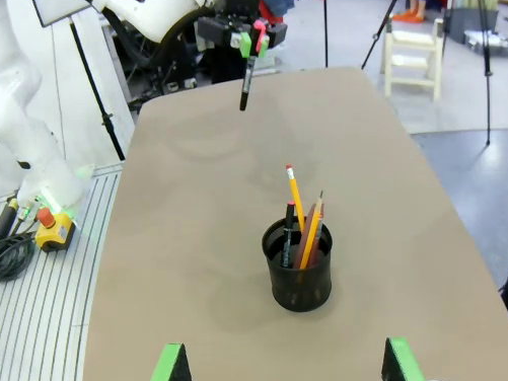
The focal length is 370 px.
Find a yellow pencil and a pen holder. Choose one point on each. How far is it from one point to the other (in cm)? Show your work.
Yellow pencil: pixel (298, 203), depth ≈ 43.6 cm
Pen holder: pixel (301, 291), depth ≈ 44.5 cm
Gap across the image ≈ 10.6 cm
Depth gap = 44.5 - 43.6 = 0.9 cm
Straight-line distance = √(gap across the image² + depth gap²) = √(10.6² + 0.9²) = 10.6 cm
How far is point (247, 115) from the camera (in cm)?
80.3
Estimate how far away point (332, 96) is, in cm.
82.0
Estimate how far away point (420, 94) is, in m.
2.56
